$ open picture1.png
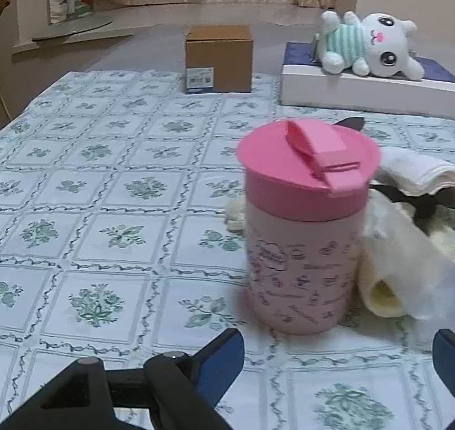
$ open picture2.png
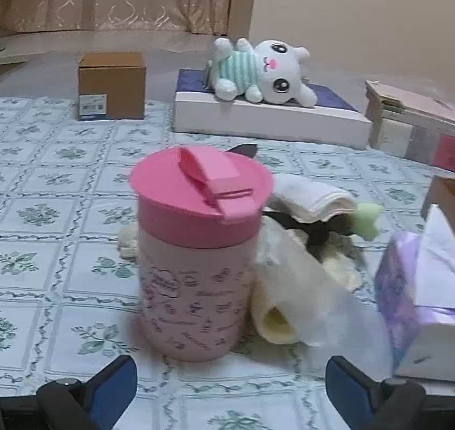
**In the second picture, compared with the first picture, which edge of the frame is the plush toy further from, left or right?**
right

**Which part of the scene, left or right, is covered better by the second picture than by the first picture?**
right

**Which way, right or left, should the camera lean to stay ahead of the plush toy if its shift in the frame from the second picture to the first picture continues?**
right

